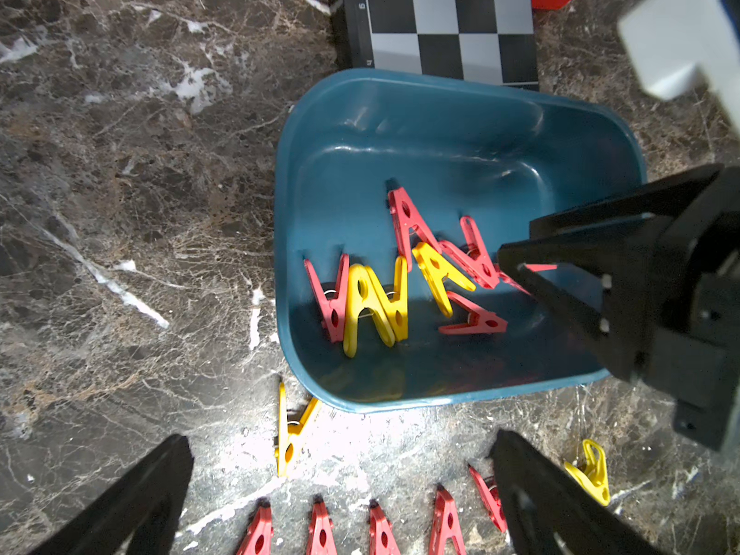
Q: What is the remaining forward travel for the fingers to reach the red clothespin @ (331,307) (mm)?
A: Still 112 mm.
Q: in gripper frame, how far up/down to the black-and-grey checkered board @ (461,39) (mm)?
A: The gripper should go 123 mm up.
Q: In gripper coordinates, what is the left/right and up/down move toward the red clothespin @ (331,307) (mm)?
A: Go 4 mm left and 26 mm down.
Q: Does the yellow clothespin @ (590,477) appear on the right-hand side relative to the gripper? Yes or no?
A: Yes
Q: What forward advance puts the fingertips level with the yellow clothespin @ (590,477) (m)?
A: About 0.108 m.
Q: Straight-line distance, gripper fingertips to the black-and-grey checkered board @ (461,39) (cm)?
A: Distance is 24.3 cm.
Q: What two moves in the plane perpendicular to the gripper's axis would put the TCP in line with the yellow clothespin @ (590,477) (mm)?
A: You'd move 227 mm right and 194 mm down.
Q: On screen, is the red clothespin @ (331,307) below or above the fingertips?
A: In the picture, the red clothespin @ (331,307) is above the fingertips.
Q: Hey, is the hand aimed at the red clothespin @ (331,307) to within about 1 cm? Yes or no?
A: No
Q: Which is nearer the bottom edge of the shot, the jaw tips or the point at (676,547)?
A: The point at (676,547) is closer to the bottom edge than the jaw tips.
